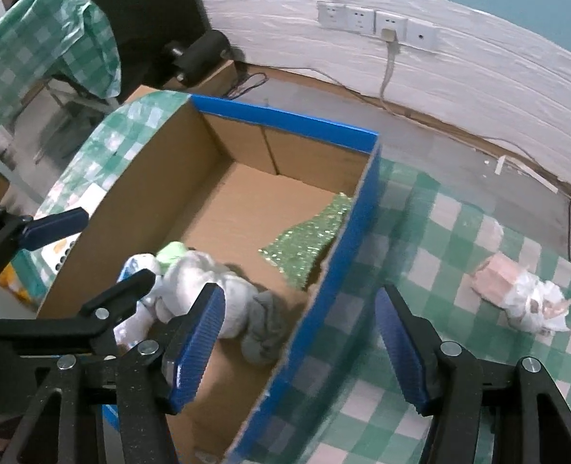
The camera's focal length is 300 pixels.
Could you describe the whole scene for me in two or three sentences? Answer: An open cardboard box with blue edging sits on a green and white checked tablecloth, with white, grey and green bundles of fabric inside it. A pale pink and white bundle lies on the cloth to the right, and black gripper parts reach in from the left and the bottom right. Behind the table there is a white textured wall with a row of sockets and some cables.
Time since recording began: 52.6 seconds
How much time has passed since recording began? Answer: 52.6 seconds
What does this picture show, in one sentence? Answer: A black gripper reaches over a table with a green and white checked cloth, where an open cardboard box holds several bunched-up pieces of fabric.
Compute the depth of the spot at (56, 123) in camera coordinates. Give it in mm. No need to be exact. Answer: 1282
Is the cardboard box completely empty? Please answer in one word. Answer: No
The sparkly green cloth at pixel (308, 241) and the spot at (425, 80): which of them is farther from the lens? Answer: spot at (425, 80)
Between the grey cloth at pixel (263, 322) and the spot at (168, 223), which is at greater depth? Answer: spot at (168, 223)
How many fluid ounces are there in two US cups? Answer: There are 16 US fluid ounces in two US cups.
